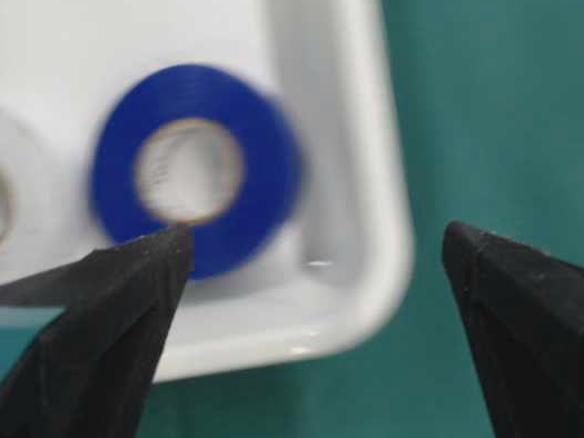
the surface at 25,56 vs the surface at 231,205, which is further away
Use a full sentence. Answer: Of the pair the surface at 25,56 and the surface at 231,205, the one farther out is the surface at 25,56.
If you stretched a string from the surface at 21,48 straight to the surface at 492,111, how long would it be? Give it in cm. Use a full sentence. Answer: A string stretched from the surface at 21,48 to the surface at 492,111 would measure 18.1 cm.
How far into the scene is the surface at 492,111, counting from the camera? Give it in cm. Tell me briefly. Answer: The depth of the surface at 492,111 is 24.1 cm.
The surface at 21,48 nearer to the lens than the surface at 234,222? Answer: No
how far between the surface at 25,56 and the surface at 231,205
Give it in cm. Use a full sentence. Answer: As the crow flies, the surface at 25,56 to the surface at 231,205 is 11.0 cm.
